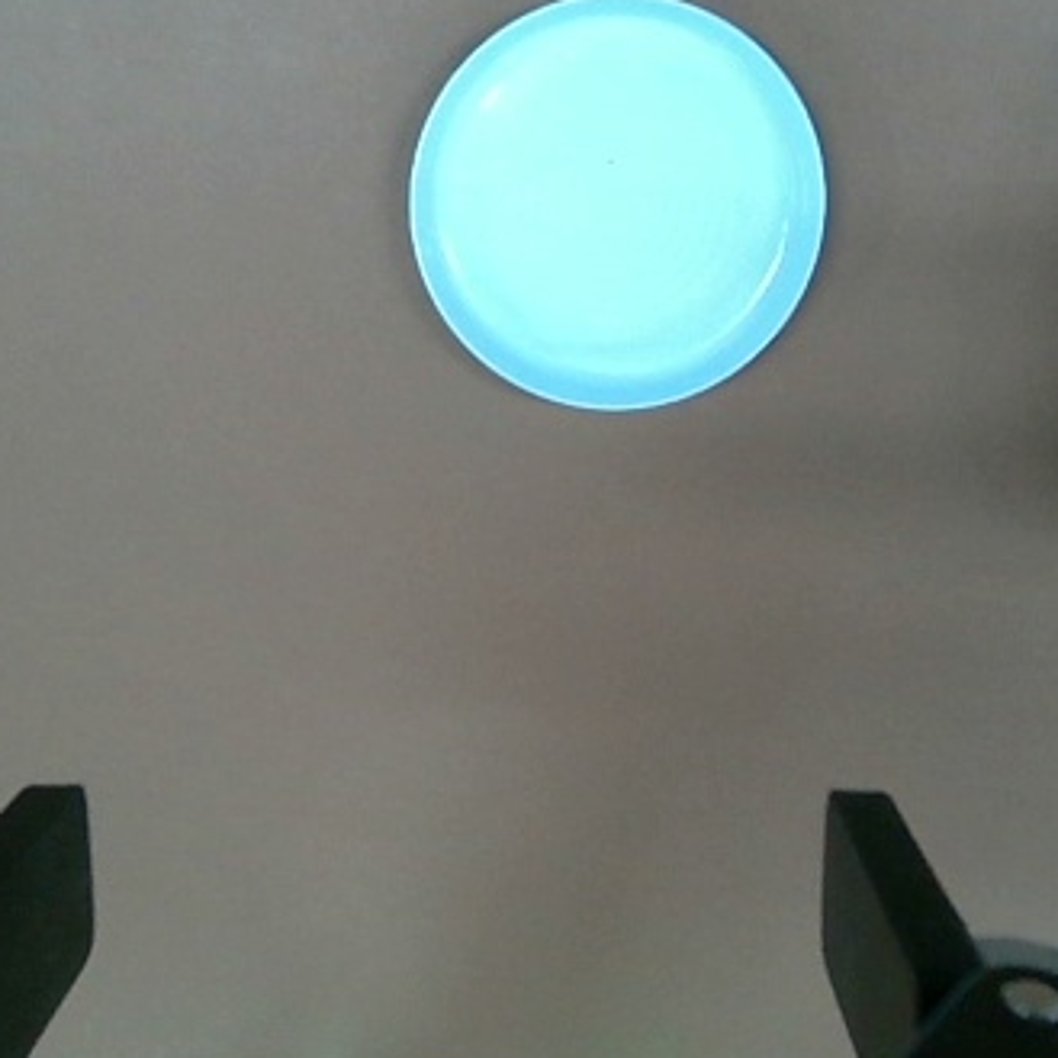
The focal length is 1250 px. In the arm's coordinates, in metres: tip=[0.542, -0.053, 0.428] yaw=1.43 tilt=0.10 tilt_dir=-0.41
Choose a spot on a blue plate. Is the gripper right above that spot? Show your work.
Blue plate: pixel (622, 165)
Spot straight below the gripper: (536, 353)
Gap right in the picture ≈ 0.039 m
Gap up in the picture ≈ 0.086 m
Picture right, in the arm's axes = (cos(yaw), sin(yaw)) = (cos(1.43), sin(1.43)) = (0.140, 0.990)
Picture up, in the arm's axes = (-sin(yaw), cos(yaw)) = (-0.990, 0.140)
Move = gap right × picture right + gap up × picture up = 0.039 × (0.140, 0.990) + 0.086 × (-0.990, 0.140) = (-0.080, 0.051) m
New position = tip + move = (0.542, -0.053) + (-0.080, 0.051) = (0.462, -0.002) m
Length of the move = √((-0.080)² + 0.051²) = 0.095 m
Lined up (within 0.02 m)? 0.095 ≥ 0.02, so no
